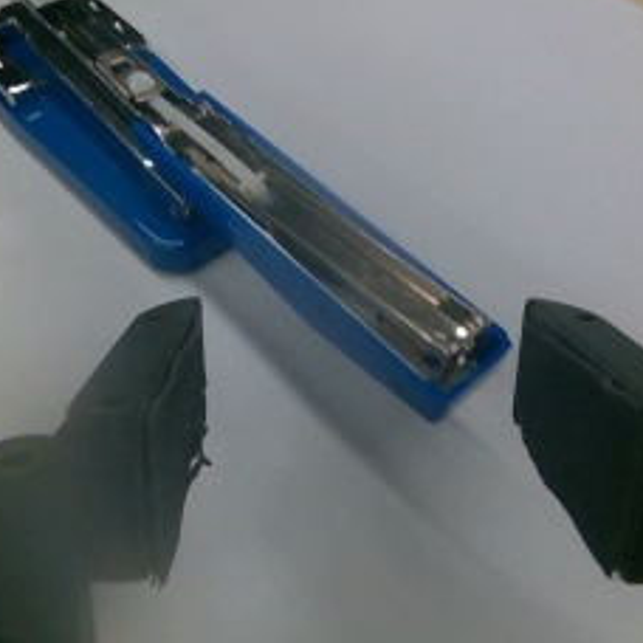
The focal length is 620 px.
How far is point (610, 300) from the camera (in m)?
0.185
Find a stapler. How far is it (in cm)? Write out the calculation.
Pixel: (181, 176)
Endpoints: (160, 268), (264, 142)
Apparent size = √((264 − 160)² + (268 − 142)²) = 163 px
Actual size ≈ 4.6 cm
Depth = focal length × actual size / apparent size = 620 × 4.6 / 163 = 17.5 cm
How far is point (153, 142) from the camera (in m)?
0.167
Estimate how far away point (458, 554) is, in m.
0.139
